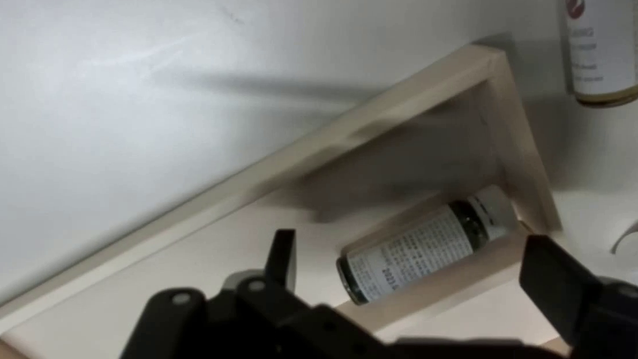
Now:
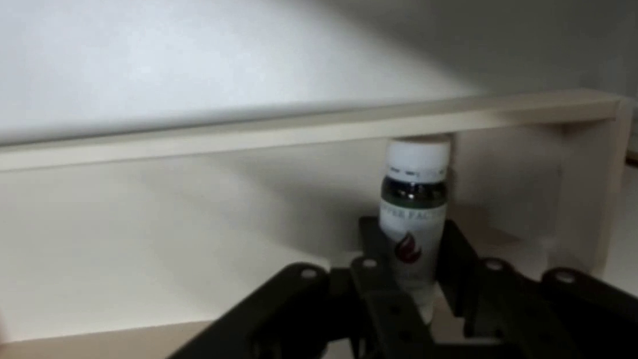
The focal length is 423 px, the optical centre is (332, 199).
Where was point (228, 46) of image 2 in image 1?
[201, 143]
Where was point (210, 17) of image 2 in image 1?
[178, 127]
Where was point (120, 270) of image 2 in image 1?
hidden
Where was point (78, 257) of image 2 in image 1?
hidden
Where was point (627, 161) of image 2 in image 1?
[581, 103]
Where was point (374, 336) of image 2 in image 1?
on the gripper
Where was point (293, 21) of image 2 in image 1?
[243, 103]
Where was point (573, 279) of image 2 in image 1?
on the gripper
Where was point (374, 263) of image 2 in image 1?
on the gripper
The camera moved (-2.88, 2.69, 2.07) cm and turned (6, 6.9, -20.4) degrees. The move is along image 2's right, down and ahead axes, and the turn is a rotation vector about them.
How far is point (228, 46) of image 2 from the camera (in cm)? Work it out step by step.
In image 1: (201, 143)
Lens distortion: small
Without the rotation = (201, 143) rotated by (-6, -6.9, 20.4) degrees = (167, 133)
Disparity in y = 133 - 46 = 87 px
Pixels from centre = 133 - 199 = -66 px
Depth = (focal length · move down - pixels from centre · move ahead) / disparity = (423 · 2.69 - (-66) · 2.07) / 87 = (1137.87 - (-136.62)) / 87 = 1274.49 / 87 = 14.6 cm
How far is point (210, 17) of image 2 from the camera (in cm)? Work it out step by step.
In image 1: (178, 127)
Lens distortion: small
Without the rotation = (178, 127) rotated by (-6, -6.9, 20.4) degrees = (151, 109)
Disparity in y = 109 - 17 = 92 px
Pixels from centre = 109 - 199 = -90 px
Depth = (focal length · move down - pixels from centre · move ahead) / disparity = (423 · 2.69 - (-90) · 2.07) / 92 = (1137.87 - (-186.3)) / 92 = 1324.17 / 92 = 14.4 cm
